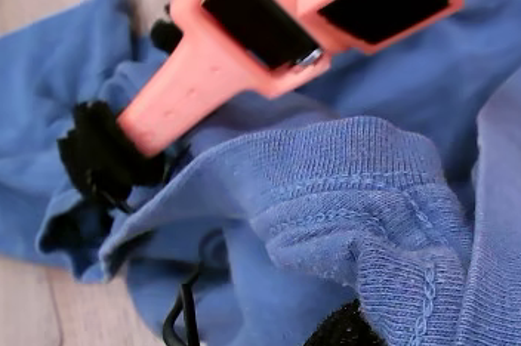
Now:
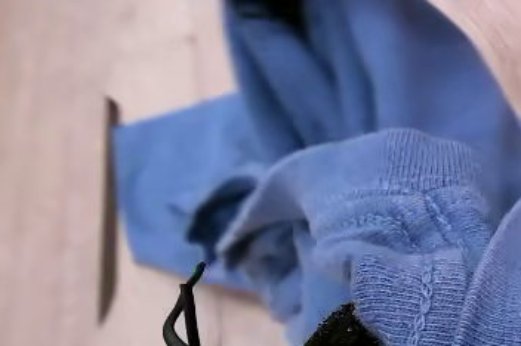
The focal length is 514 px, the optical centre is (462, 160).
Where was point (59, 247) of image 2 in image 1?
out of view
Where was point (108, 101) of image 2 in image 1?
out of view
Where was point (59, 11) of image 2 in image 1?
out of view
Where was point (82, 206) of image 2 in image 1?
out of view
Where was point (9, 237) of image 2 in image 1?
out of view
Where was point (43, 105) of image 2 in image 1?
out of view
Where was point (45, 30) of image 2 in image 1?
out of view
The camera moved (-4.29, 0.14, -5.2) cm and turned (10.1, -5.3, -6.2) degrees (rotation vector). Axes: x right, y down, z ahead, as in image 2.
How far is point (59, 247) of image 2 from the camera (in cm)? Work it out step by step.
In image 1: out of view, so can't triangulate
Estimated depth ≈ 36.5 cm
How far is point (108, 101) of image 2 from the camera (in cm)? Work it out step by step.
In image 1: out of view, so can't triangulate
Estimated depth ≈ 43.3 cm
